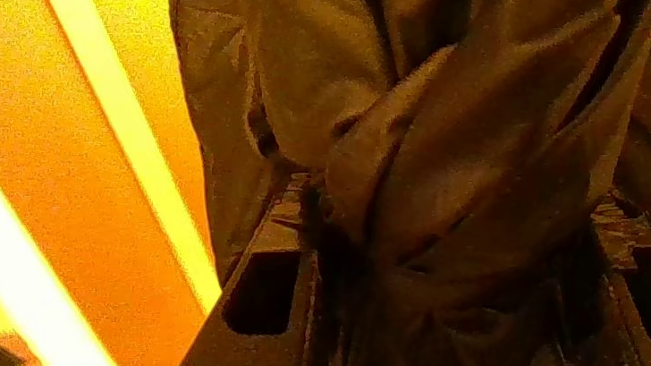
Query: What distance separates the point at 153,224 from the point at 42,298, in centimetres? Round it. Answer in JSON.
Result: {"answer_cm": 7}
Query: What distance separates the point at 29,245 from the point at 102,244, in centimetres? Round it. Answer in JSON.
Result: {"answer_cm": 3}
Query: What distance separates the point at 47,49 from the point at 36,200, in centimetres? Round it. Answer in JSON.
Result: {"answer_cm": 5}
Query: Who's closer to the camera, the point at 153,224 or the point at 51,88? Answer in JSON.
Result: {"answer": "point at 51,88"}
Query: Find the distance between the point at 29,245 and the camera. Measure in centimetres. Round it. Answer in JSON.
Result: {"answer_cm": 16}
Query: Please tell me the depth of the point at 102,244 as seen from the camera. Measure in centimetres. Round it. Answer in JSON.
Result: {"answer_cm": 19}
